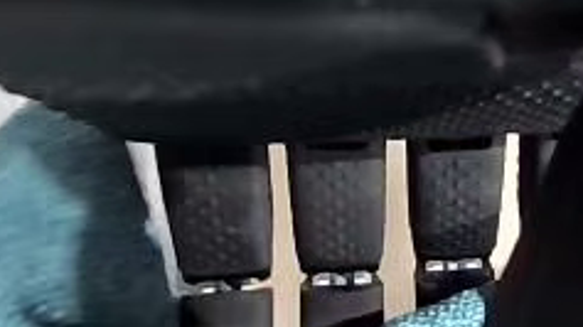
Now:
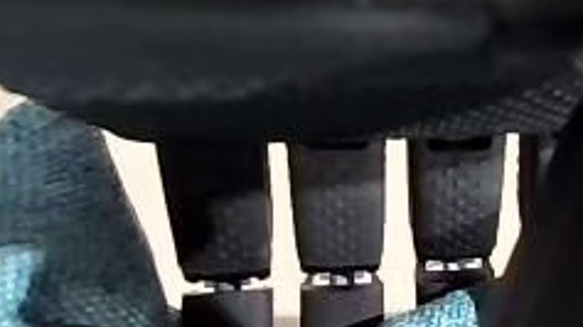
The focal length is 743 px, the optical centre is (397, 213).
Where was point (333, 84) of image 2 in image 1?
on the gripper
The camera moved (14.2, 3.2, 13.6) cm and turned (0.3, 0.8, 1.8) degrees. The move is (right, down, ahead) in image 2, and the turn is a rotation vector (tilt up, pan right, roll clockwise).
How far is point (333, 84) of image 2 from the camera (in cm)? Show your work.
Same point in image 1: it moves with the camera, so can't triangulate
Estimated depth ~ 7.5 cm
